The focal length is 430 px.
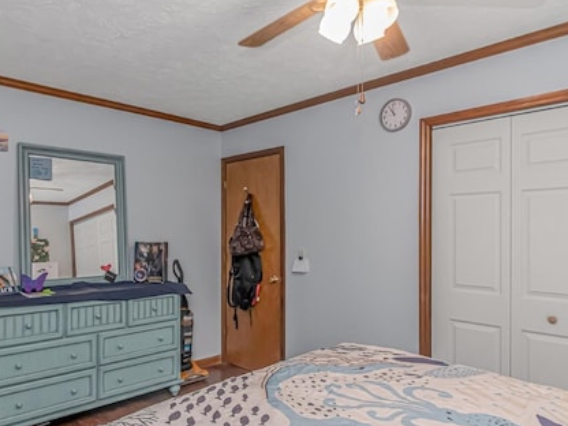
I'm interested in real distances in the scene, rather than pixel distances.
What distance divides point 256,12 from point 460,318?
211cm

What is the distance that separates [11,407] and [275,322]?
6.66 ft

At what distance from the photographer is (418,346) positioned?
2830mm

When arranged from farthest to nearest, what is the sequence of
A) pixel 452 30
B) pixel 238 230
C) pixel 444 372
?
1. pixel 238 230
2. pixel 452 30
3. pixel 444 372

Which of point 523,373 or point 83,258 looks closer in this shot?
point 523,373

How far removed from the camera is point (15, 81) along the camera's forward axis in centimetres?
285

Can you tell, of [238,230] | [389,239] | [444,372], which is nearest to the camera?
[444,372]

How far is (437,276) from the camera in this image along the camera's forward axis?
2.81m

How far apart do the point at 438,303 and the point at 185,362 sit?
2.11 m

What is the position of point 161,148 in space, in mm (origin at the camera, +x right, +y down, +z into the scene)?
(-1098, -577, 3779)

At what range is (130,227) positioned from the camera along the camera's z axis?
353 cm

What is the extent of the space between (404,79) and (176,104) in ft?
5.74

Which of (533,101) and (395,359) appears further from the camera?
(533,101)

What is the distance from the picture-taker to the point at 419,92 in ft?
9.61

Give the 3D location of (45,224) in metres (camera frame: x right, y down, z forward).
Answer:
(-1.77, 0.09, 3.04)

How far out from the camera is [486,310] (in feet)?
8.62

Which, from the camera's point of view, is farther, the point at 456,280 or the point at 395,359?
the point at 456,280

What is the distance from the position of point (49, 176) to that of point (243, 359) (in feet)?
7.61

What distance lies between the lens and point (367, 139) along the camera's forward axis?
3.17 m

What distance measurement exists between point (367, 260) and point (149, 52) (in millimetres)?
1989

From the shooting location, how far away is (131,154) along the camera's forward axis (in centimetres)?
356

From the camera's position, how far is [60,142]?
3147 millimetres

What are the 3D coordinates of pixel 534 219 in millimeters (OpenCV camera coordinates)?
(1361, 38, 2477)
